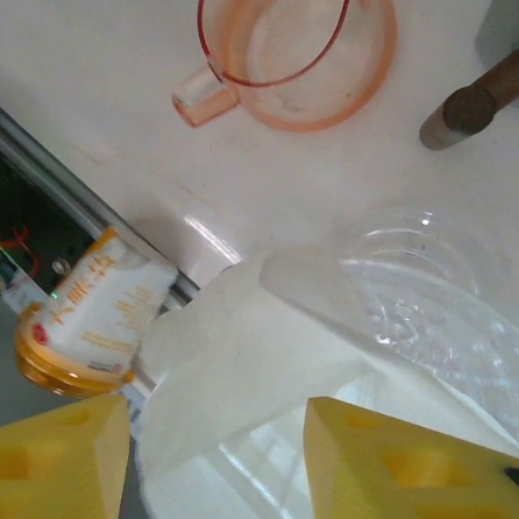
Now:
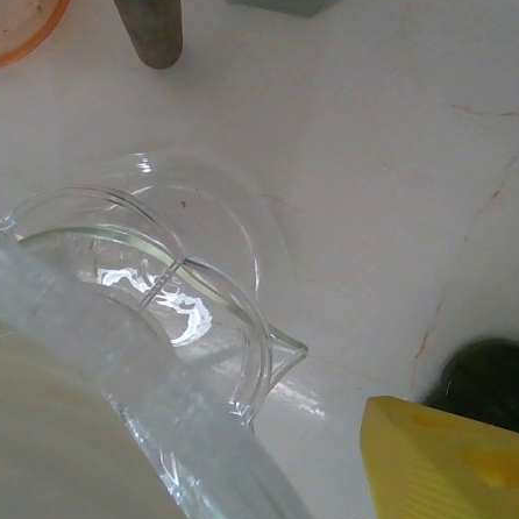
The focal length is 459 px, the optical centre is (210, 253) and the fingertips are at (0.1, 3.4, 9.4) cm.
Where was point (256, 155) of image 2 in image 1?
[497, 223]
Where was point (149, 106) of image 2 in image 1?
[415, 173]
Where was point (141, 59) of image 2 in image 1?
[421, 142]
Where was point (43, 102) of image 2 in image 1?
[332, 159]
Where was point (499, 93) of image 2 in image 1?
out of view
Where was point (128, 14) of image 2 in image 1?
[447, 136]
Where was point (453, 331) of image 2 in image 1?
out of view
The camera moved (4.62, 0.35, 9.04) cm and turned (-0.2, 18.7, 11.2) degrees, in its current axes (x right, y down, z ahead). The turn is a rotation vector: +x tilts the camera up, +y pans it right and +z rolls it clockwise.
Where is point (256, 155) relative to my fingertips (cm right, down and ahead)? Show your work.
Same point in image 1: (497, 223)
Lens distortion: too large to triangulate
Depth ≈ 20.9 cm
Right of the camera = (x - centre x) * depth / focal length = (256 - 210) * 20.9 / 459 = 2.1 cm
Down from the camera = (y - centre y) * depth / focal length = (155 - 253) * 20.9 / 459 = -4.5 cm
From the fingertips = (right, down, depth) - fingertips = (2.1, -4.5, 20.9) - (0.1, 3.4, 9.4) = (2.0, -7.9, 11.5) cm
Would closing now pinch that exact spot? no
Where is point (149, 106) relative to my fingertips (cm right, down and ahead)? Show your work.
Same point in image 1: (415, 173)
Lens distortion: small
Corrected for the turn = (415, 173) rotated by (0.2, -18.7, -11.2) degrees = (237, 156)
Disparity in x = 237 - 149 = 88 px
Pixels from centre = 237 - 210 = 27 px
Depth = (focal length * move right - pixels from centre * move ahead) / disparity = (459 * 4.62 - 27 * 9.04) / 88 = (2120.58 - 244.08) / 88 = 1876.5 / 88 = 21.3 cm
Right of the camera = (x - centre x) * depth / focal length = (149 - 210) * 21.3 / 459 = -2.8 cm
Down from the camera = (y - centre y) * depth / focal length = (106 - 253) * 21.3 / 459 = -6.8 cm
From the fingertips = (right, down, depth) - fingertips = (-2.8, -6.8, 21.3) - (0.1, 3.4, 9.4) = (-2.9, -10.2, 11.9) cm
Would closing now pinch that exact spot? no
